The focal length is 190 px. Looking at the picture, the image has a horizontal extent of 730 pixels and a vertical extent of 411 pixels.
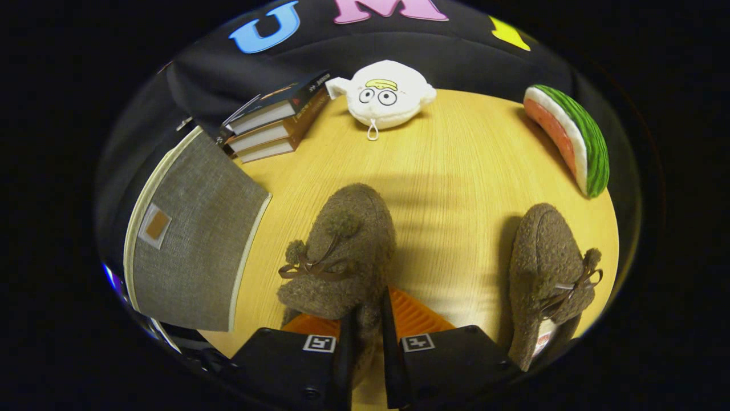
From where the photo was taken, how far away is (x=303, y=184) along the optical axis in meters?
0.279

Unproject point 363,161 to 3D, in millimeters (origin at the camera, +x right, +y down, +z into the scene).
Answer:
(-10, -89, 274)

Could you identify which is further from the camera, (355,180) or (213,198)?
(355,180)

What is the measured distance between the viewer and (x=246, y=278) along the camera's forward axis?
21.0 cm

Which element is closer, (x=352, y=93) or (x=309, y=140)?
(x=352, y=93)

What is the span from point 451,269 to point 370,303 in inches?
3.90

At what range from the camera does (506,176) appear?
0.203m

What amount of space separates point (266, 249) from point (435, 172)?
262mm

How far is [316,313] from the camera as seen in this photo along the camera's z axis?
9.4 cm

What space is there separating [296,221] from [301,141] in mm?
222

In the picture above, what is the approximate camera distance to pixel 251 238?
240 millimetres

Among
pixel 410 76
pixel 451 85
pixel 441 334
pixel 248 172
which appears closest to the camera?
pixel 441 334

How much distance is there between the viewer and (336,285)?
0.350ft

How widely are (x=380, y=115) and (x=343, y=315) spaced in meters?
0.301

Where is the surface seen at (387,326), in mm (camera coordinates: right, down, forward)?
(10, 71, 85)

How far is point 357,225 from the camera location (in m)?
0.135

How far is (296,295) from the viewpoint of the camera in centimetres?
9.9
